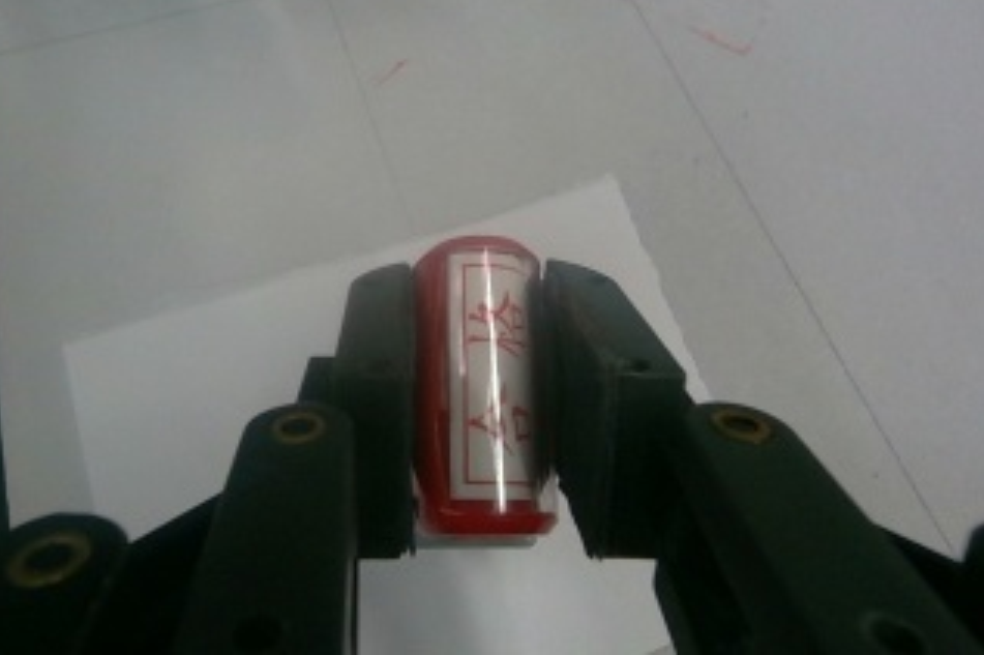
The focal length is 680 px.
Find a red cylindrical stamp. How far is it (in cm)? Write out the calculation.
Location: (479, 460)
Edges: (469, 237), (489, 537)
Size in the image = √((489 − 469)² + (537 − 237)²) = 301 px
True size ≈ 4.2 cm
Distance = focal length × true size ÷ size in the image = 680 × 4.2 ÷ 301 = 9.5 cm
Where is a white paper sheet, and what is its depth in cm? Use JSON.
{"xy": [175, 377], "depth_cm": 16.0}
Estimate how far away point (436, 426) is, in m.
0.089
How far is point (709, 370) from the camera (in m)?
0.166
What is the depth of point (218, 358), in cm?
16.3
